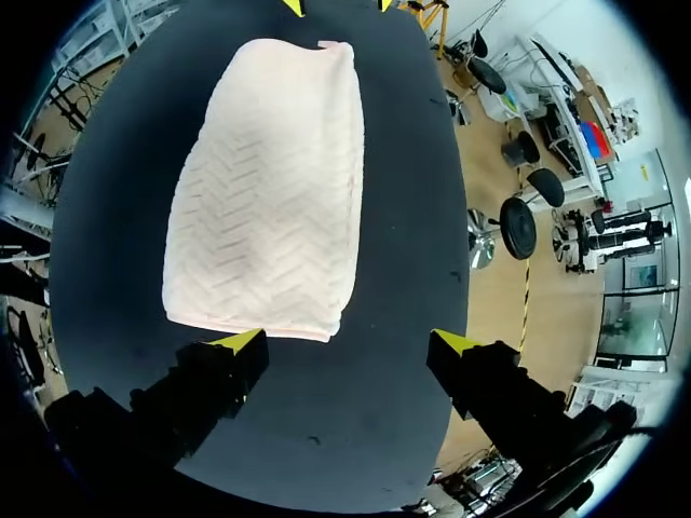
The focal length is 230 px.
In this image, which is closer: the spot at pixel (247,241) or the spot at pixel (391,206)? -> The spot at pixel (247,241).
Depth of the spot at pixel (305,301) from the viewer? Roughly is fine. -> Roughly 7 in from the viewpoint.
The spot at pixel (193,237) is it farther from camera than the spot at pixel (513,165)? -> No.
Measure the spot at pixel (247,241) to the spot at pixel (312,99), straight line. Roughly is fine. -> About 7 in, straight-line.
